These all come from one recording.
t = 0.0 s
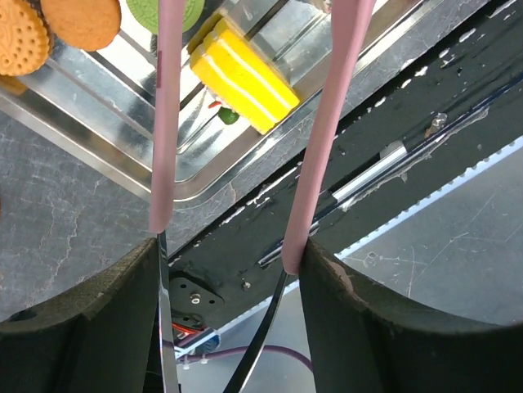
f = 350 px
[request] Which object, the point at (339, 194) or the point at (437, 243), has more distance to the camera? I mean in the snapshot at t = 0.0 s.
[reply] the point at (437, 243)
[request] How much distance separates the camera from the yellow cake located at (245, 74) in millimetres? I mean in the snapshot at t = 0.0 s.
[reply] 207 mm
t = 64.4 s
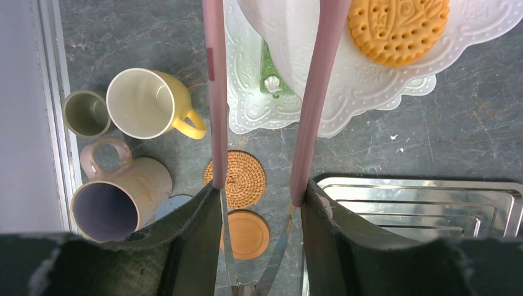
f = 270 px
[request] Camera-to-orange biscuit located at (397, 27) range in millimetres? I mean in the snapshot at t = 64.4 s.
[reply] 127 mm
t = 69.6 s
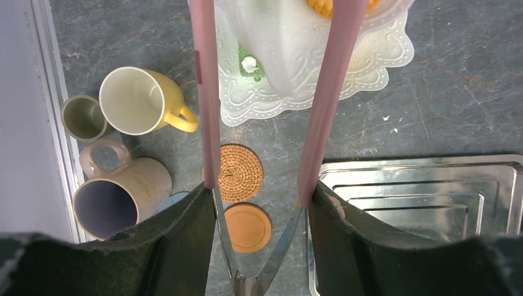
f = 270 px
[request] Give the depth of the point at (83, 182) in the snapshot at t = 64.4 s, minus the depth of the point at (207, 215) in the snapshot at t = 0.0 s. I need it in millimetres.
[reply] 137 mm
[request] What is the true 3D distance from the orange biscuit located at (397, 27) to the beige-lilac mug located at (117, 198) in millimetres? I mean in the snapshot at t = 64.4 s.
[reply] 407 mm
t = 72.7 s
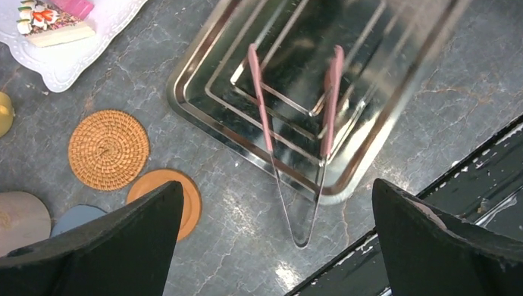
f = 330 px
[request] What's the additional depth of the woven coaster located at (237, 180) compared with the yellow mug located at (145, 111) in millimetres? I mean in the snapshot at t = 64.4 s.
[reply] 71 mm
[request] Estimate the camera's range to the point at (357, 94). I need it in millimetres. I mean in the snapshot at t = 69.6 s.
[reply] 402 mm
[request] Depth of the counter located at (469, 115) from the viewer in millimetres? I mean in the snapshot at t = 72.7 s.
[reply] 386 mm
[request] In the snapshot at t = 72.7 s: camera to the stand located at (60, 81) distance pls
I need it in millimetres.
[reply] 400 mm
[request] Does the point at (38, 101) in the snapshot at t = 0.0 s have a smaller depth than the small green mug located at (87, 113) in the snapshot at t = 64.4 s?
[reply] yes
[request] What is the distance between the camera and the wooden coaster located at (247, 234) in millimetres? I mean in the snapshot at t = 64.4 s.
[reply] 446 mm
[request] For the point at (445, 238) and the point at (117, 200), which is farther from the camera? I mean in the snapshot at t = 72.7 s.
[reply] the point at (117, 200)
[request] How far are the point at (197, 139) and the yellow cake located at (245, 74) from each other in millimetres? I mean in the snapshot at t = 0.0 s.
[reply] 71 mm
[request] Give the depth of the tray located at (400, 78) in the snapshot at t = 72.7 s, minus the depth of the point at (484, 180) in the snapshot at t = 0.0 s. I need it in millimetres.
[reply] 59 mm
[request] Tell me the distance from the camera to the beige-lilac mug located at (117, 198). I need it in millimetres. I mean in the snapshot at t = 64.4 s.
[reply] 391 mm
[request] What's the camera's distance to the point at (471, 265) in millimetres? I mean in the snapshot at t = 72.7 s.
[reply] 70 mm
